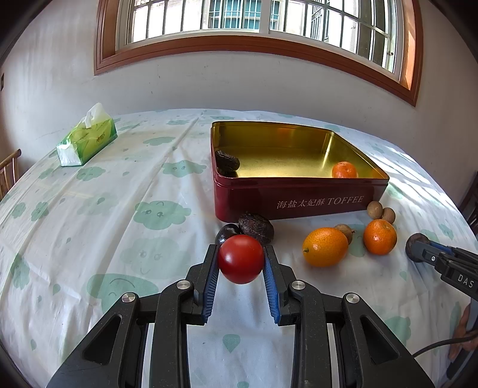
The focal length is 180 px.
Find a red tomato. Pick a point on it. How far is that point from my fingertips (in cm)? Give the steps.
Where the fingertips would meet: pixel (240, 250), depth ≈ 13.1 cm
Red tomato: pixel (241, 255), depth ≈ 10.3 cm
Ahead = object depth − fingertip depth = 10.3 − 13.1 = -2.8 cm
Right of the fingertips ≈ 0.1 cm
Down from the fingertips ≈ -0.4 cm
Total distance = √(ahead² + right² + down²) = √((-2.8)² + 0.1² + (-0.4)²) = 2.8 cm
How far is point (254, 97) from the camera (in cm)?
60.7
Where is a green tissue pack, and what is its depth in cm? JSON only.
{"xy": [95, 131], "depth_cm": 27.7}
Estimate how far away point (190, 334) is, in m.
0.098
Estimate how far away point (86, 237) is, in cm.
14.5
